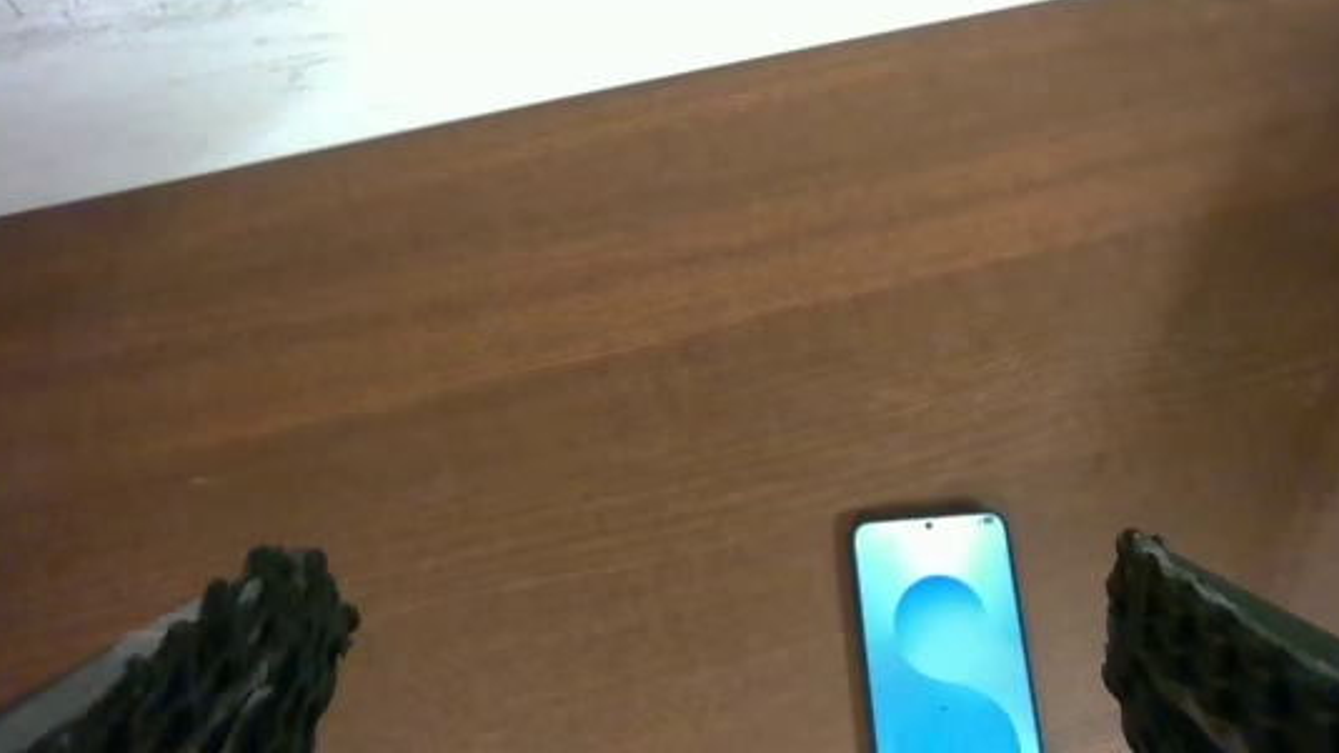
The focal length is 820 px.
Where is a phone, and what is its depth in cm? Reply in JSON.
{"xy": [937, 576], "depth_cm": 37.9}
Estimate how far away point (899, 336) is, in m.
0.420
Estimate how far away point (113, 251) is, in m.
0.423
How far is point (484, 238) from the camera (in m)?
0.430
